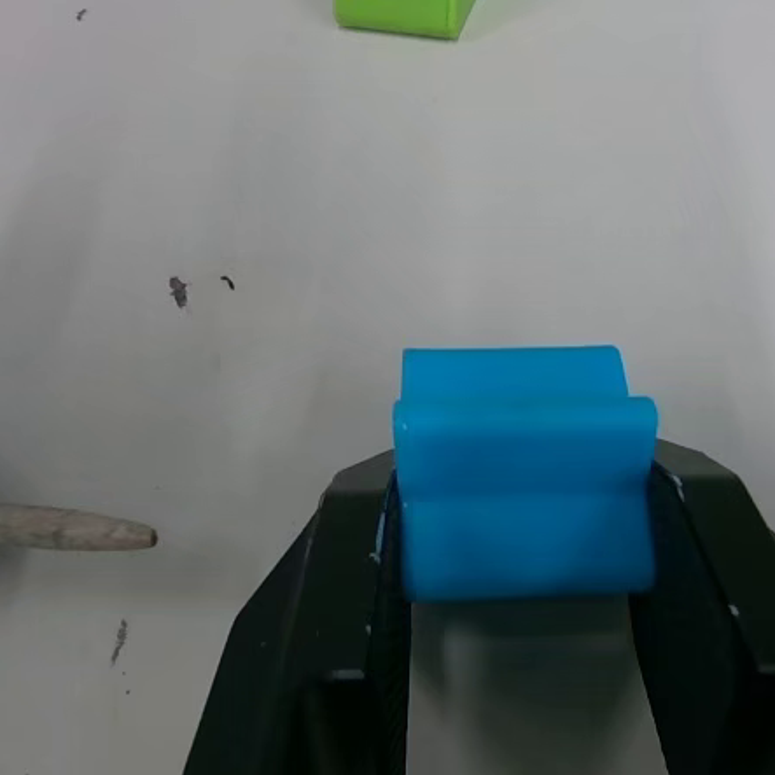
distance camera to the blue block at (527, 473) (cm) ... 8
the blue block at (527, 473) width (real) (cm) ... 3
